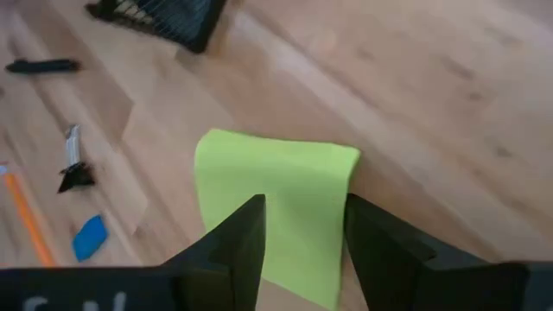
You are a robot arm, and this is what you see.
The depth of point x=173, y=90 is 167 mm.
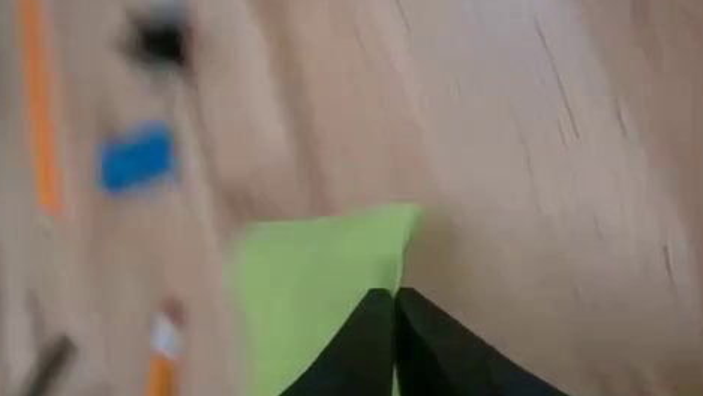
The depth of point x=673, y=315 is 102 mm.
